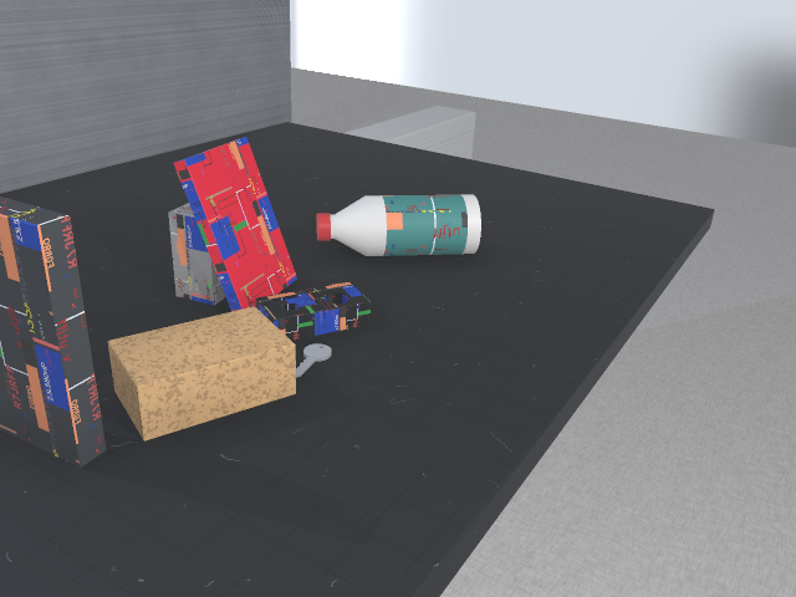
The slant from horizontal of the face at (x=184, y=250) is 90°.
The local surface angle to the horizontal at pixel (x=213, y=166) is 69°.
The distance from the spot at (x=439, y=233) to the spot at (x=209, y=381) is 35 centimetres.
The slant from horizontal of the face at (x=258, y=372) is 90°.
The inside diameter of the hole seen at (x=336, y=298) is 2 centimetres.
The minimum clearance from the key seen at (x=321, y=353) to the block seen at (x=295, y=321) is 2 centimetres.
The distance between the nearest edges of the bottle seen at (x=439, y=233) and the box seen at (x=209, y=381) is 20 centimetres.
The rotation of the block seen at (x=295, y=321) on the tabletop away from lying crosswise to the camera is 28°.
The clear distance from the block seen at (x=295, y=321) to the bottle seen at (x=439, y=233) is 9 centimetres.
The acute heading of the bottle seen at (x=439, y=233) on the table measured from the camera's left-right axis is 10°.
